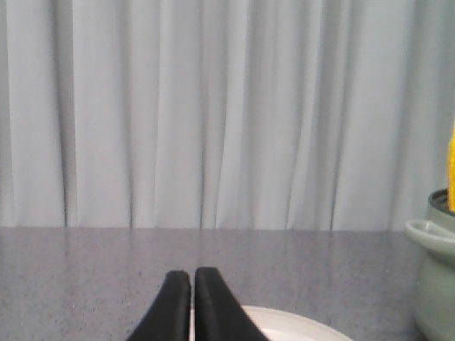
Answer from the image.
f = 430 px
whats the distance gripper tips -> the pale green electric pot @ <447, 279>
(in cm) 30.8 cm
